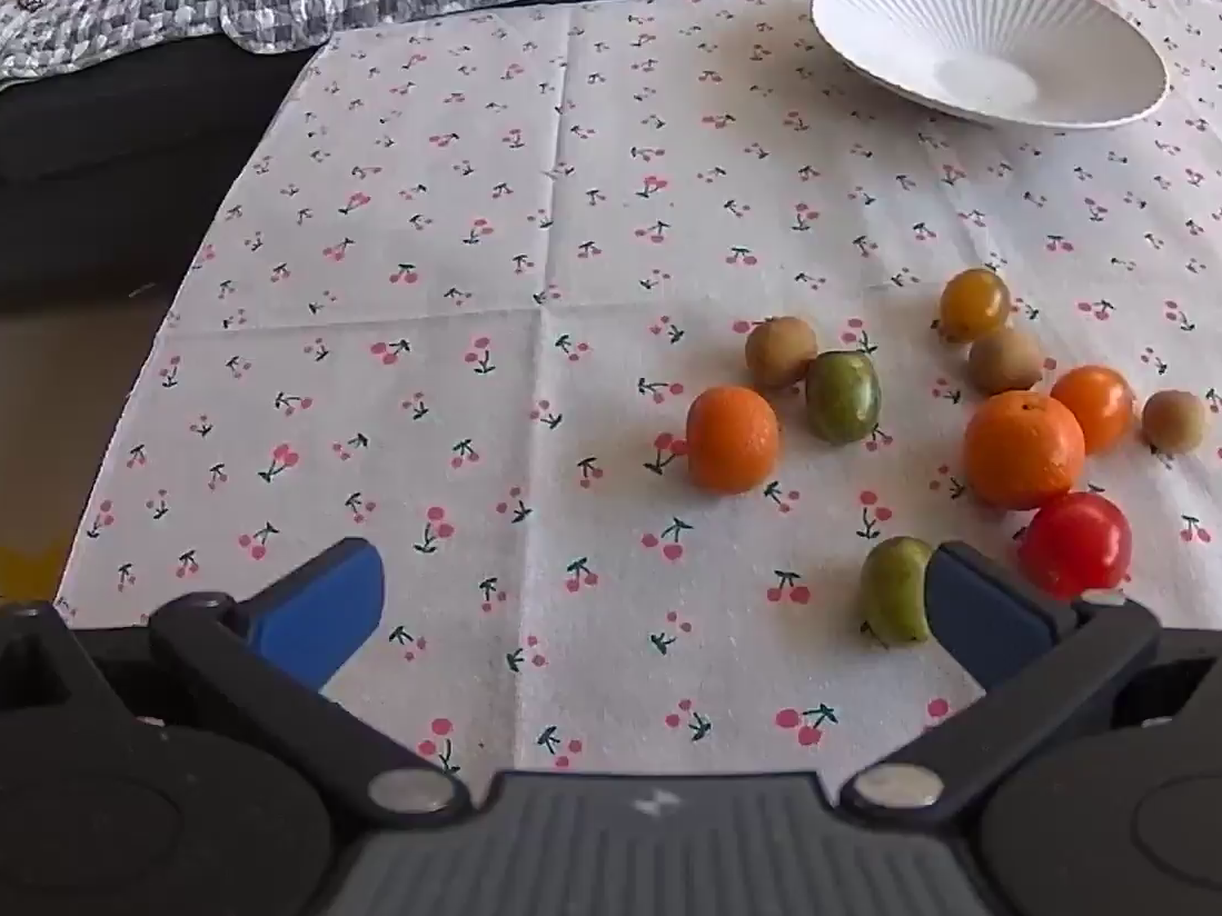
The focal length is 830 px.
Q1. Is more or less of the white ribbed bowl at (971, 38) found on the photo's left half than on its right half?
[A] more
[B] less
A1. [B] less

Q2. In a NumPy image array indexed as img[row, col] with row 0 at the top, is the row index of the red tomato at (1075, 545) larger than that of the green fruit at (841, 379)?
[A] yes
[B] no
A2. [A] yes

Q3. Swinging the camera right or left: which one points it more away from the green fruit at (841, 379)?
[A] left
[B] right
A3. [A] left

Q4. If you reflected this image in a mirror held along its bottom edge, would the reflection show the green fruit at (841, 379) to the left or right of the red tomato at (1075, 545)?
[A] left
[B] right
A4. [A] left

